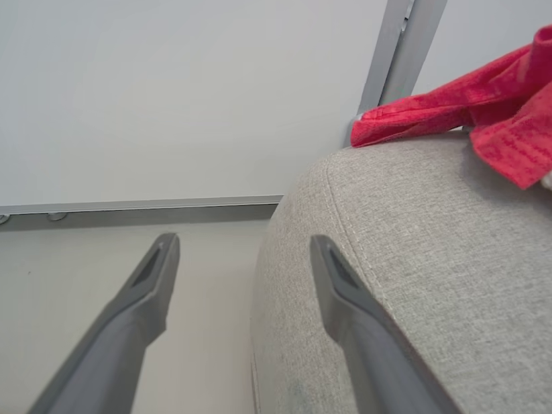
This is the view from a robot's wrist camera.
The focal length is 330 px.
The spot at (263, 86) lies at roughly 47.6 cm from the camera.
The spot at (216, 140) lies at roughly 51.7 cm from the camera.
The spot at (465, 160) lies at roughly 22.7 cm from the camera.
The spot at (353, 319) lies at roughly 7.8 cm from the camera.
